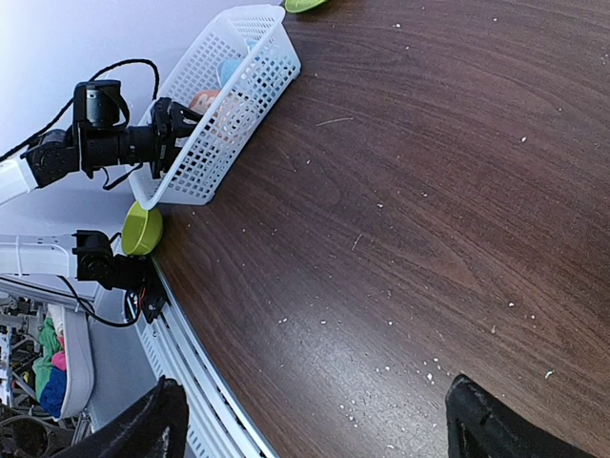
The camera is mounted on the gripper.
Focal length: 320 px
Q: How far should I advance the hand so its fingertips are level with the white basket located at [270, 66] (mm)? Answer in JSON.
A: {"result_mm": 413}
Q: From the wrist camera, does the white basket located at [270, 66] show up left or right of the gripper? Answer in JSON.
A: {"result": "left"}
